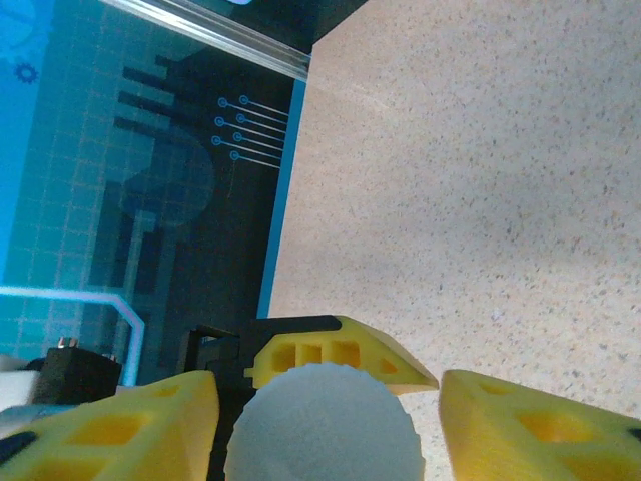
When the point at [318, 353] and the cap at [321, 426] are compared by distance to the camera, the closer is the cap at [321, 426].
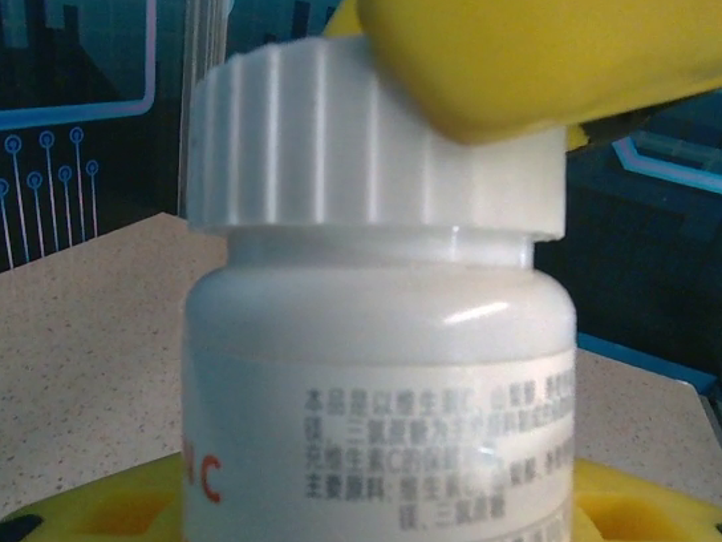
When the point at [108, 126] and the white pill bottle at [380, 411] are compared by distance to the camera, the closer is the white pill bottle at [380, 411].
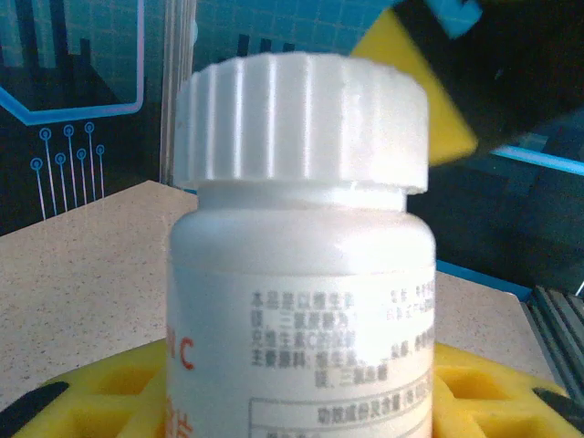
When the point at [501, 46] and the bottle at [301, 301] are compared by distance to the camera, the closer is the bottle at [301, 301].
